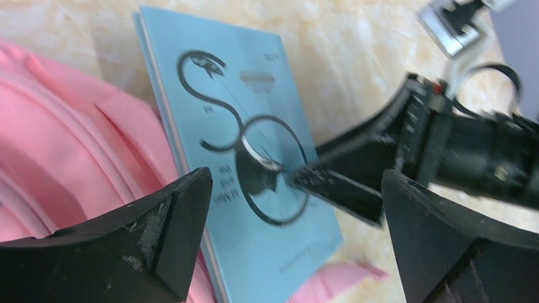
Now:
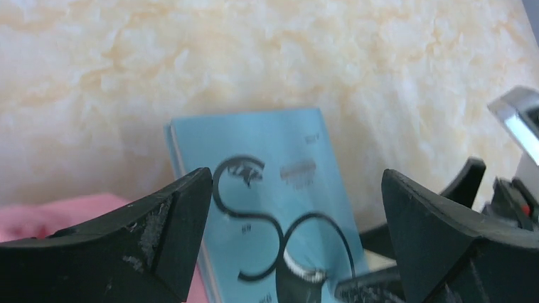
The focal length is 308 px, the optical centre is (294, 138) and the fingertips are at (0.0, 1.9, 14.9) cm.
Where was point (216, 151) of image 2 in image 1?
[181, 42]
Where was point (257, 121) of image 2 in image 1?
[218, 30]
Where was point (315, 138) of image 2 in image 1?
[274, 57]
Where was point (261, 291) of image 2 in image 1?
[221, 161]
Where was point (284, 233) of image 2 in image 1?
[243, 123]
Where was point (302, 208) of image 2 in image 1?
[260, 109]
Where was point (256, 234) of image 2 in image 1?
[218, 117]
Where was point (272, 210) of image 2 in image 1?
[232, 103]
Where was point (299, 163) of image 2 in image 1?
[258, 73]
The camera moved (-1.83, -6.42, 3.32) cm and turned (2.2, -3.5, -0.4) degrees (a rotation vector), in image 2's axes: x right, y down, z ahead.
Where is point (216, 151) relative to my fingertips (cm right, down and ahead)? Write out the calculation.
Match in image 1: (181, 42)
Lens distortion: small
Corrected for the turn = (181, 42) rotated by (-2.2, 3.5, 0.4) degrees = (204, 56)
Shift in y = 56 − 151 = -95 px
Pixels from centre = 56 − 138 = -82 px
Depth = (focal length × move down − pixels from centre × move ahead) / shift = (308 × (-6.42) − (-82) × 3.32) / (-95) = (-1977.36 − (-272.24)) / (-95) = -1705.12 / (-95) = 17.9 cm
Right of the camera = (x − centre x) × depth / focal length = (216 − 294) × 17.9 / 308 = -4.5 cm
Down from the camera = (y − centre y) × depth / focal length = (151 − 138) × 17.9 / 308 = 0.8 cm
Offset = (right, down, depth) − fingertips = (-4.5, 0.8, 17.9) − (0.0, 1.9, 14.9) = (-4.5, -1.1, 3.0) cm
Between the fingers? no
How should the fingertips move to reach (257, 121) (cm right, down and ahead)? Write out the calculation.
Match in image 1: (218, 30)
Lens distortion: small
Corrected for the turn = (218, 30) rotated by (-2.2, 3.5, 0.4) degrees = (239, 44)
Shift in y = 44 − 121 = -77 px
Pixels from centre = 44 − 138 = -94 px
Depth = (focal length × move down − pixels from centre × move ahead) / shift = (308 × (-6.42) − (-94) × 3.32) / (-77) = (-1977.36 − (-312.08)) / (-77) = -1665.28 / (-77) = 21.6 cm
Right of the camera = (x − centre x) × depth / focal length = (257 − 294) × 21.6 / 308 = -2.6 cm
Down from the camera = (y − centre y) × depth / focal length = (121 − 138) × 21.6 / 308 = -1.2 cm
Offset = (right, down, depth) − fingertips = (-2.6, -1.2, 21.6) − (0.0, 1.9, 14.9) = (-2.6, -3.1, 6.7) cm
Between the fingers? no
